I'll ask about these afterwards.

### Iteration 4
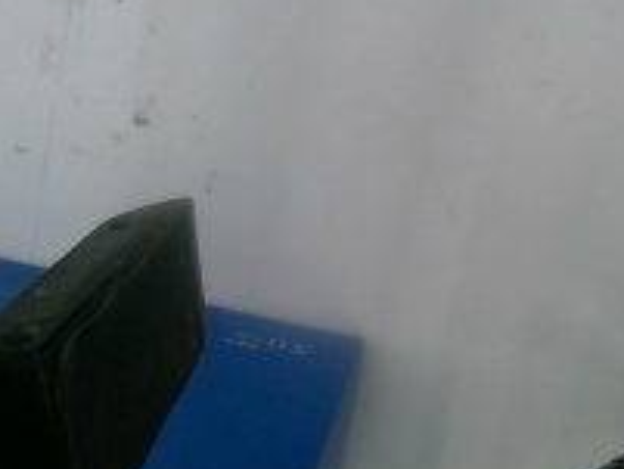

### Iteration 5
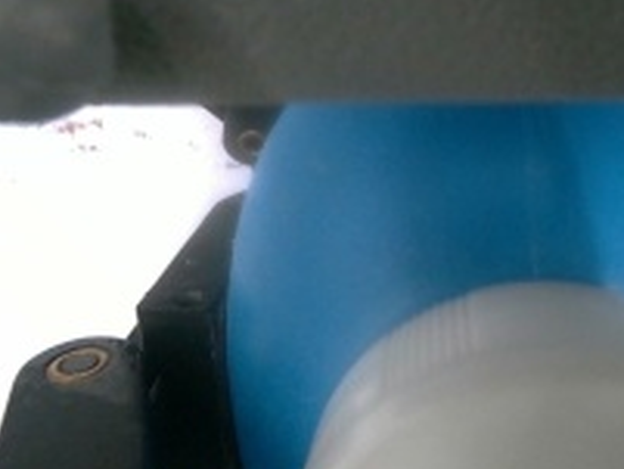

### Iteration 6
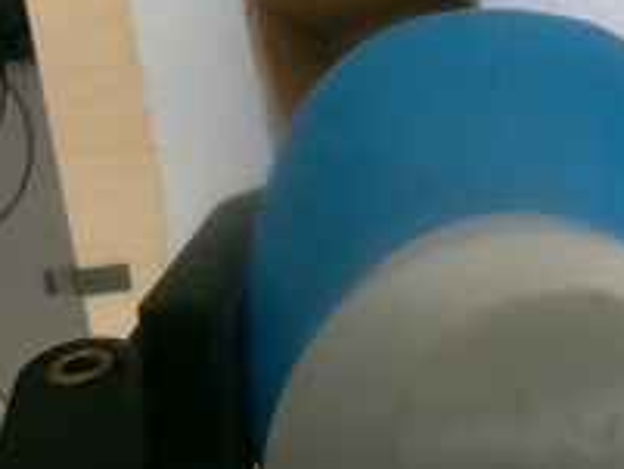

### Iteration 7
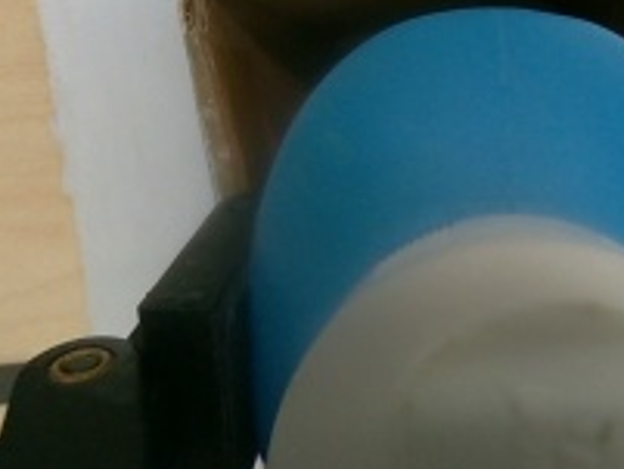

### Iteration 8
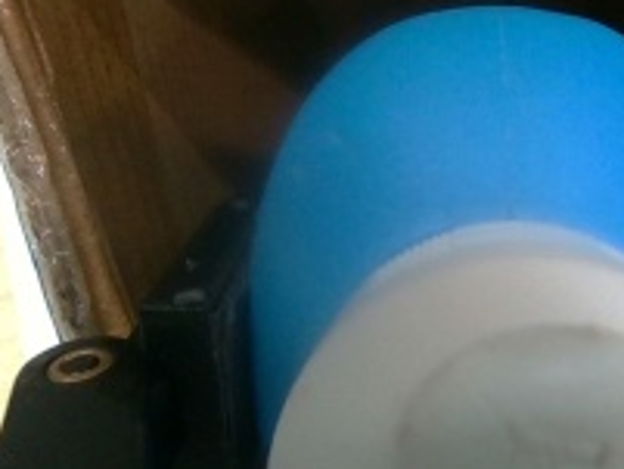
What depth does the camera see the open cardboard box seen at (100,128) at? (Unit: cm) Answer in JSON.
{"answer_cm": 8.8}
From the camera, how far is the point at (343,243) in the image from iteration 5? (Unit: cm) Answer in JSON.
{"answer_cm": 7.1}
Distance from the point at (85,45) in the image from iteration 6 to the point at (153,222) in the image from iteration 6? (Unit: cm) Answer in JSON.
{"answer_cm": 13.8}
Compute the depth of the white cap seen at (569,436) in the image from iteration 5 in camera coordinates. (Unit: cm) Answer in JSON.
{"answer_cm": 4.6}
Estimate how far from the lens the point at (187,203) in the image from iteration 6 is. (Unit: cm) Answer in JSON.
{"answer_cm": 49.3}
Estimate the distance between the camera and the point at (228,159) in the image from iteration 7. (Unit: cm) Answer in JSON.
{"answer_cm": 13.6}
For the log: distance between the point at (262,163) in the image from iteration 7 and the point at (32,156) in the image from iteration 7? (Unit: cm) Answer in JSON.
{"answer_cm": 23.2}
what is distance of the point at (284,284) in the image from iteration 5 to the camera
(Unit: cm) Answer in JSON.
{"answer_cm": 7.4}
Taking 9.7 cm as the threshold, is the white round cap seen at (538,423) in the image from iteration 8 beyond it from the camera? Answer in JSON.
{"answer": false}
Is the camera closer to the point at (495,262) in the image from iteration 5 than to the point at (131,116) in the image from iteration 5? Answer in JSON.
{"answer": true}
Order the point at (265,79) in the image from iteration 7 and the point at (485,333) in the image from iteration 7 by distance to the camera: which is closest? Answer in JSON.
{"answer": "point at (485,333) in the image from iteration 7"}
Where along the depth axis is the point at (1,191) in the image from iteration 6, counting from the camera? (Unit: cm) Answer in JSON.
{"answer_cm": 127.0}
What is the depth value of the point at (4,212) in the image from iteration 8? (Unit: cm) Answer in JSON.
{"answer_cm": 28.9}
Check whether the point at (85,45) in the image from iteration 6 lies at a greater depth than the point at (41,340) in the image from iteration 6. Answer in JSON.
{"answer": false}
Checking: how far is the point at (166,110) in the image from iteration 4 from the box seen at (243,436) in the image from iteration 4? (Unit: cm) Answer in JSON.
{"answer_cm": 15.0}
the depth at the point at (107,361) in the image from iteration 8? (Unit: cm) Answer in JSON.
{"answer_cm": 7.3}
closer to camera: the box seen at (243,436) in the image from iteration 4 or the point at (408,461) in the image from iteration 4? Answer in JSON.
{"answer": "box seen at (243,436) in the image from iteration 4"}
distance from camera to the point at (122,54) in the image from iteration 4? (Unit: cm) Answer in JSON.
{"answer_cm": 30.1}
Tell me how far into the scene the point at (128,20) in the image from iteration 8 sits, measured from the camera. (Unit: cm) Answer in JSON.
{"answer_cm": 9.8}
